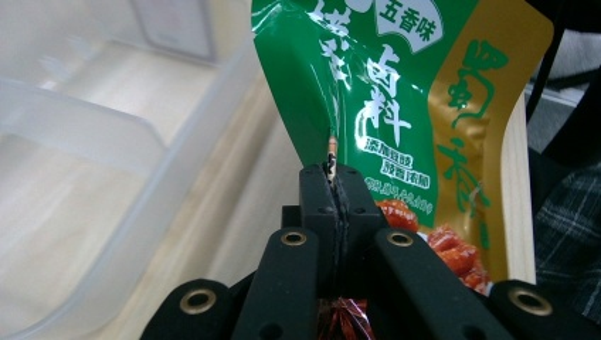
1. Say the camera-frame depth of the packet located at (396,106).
From the viewpoint of this photo, the packet located at (396,106) is 15.7 centimetres away.
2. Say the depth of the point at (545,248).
From the viewpoint of this photo, the point at (545,248) is 24.4 centimetres away.
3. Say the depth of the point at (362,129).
From the viewpoint of this photo, the point at (362,129) is 14.2 centimetres away.
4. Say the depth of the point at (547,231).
From the viewpoint of this photo, the point at (547,231) is 24.7 centimetres away.
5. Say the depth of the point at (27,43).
From the viewpoint of this photo, the point at (27,43) is 19.1 centimetres away.
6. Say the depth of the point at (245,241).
From the viewpoint of this photo, the point at (245,241) is 16.6 centimetres away.
